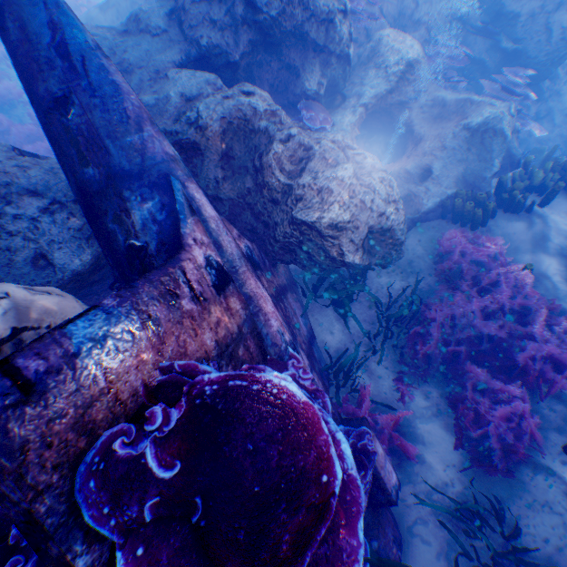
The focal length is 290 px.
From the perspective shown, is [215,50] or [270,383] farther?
[215,50]

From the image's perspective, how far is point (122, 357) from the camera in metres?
1.82

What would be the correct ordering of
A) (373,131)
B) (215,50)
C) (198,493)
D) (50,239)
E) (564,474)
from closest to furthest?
(198,493), (50,239), (564,474), (215,50), (373,131)

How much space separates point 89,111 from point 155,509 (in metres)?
3.78

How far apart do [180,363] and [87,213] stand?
8.30ft

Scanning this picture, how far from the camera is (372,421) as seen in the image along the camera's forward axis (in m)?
4.67

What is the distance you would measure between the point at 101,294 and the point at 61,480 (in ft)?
13.1

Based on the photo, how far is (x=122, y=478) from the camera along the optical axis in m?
1.38

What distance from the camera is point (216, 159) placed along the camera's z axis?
420cm

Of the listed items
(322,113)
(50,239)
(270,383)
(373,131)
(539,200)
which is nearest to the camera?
(270,383)

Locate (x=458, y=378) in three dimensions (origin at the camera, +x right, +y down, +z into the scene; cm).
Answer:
(287, 156, 477)

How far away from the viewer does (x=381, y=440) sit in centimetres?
451

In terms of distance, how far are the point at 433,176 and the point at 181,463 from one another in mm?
7181

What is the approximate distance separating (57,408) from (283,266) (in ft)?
14.2

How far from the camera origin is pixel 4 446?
1236mm

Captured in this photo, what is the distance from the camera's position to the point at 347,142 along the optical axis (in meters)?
4.42

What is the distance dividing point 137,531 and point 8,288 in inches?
101

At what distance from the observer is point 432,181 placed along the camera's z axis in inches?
257

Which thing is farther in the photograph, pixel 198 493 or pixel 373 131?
pixel 373 131

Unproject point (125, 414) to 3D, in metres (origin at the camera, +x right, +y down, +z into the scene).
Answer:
(-0.93, 0.77, 1.71)

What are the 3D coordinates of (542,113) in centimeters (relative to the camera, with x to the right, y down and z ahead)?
(878, -576, 988)

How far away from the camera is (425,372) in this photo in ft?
16.7

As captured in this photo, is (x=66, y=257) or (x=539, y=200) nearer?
(x=66, y=257)
